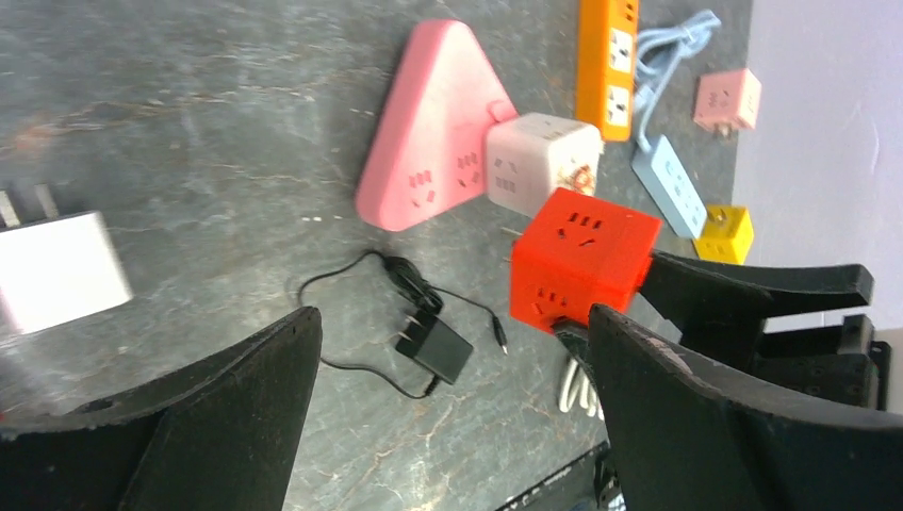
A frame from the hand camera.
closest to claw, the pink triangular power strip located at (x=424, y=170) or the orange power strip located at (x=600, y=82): the pink triangular power strip
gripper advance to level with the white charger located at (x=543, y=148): 150 mm
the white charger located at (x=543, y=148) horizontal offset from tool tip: 55 mm right
